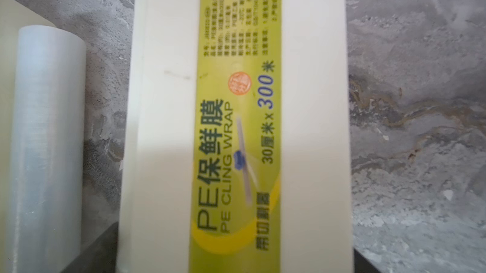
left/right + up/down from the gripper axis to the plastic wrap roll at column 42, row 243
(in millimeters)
left: 135 mm, down: 60 mm
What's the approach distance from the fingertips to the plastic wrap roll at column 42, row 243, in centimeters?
around 3.4 cm
